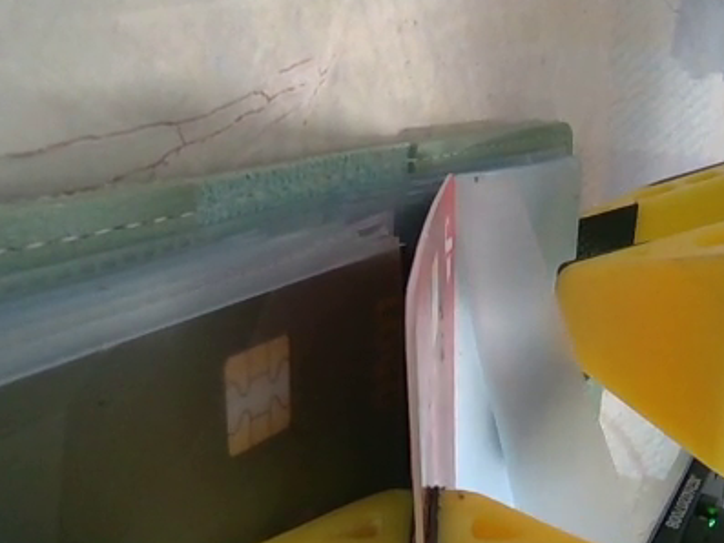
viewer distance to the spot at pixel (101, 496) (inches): 2.9
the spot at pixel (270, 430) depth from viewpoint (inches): 3.6
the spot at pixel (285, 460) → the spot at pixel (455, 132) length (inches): 2.3
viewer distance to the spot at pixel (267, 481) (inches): 3.6
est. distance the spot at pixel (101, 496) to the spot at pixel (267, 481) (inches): 0.9
